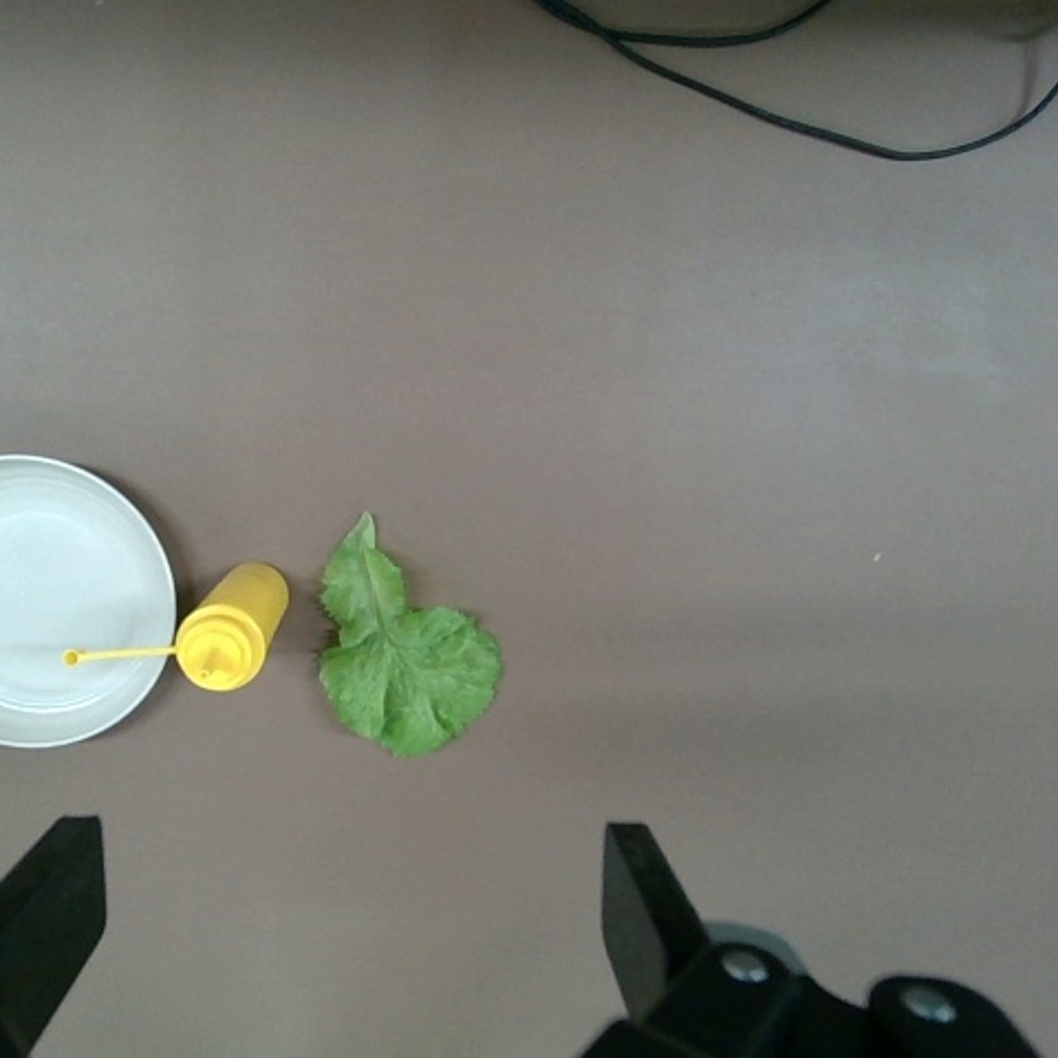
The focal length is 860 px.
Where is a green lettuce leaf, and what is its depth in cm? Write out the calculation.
Pixel: (408, 660)
Edge pixels: (323, 585), (466, 728)
Span in pixels = sqrt((466 - 323)^2 + (728 - 585)^2) = 202 px
Actual span ≈ 14.3 cm
Distance = focal length * actual span / span in pixels = 860 * 14.3 / 202 = 60.9 cm
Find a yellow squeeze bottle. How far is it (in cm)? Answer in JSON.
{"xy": [232, 624], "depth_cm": 44.7}
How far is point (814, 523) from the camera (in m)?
0.601
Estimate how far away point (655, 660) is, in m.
0.610
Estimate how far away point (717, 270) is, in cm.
57.4
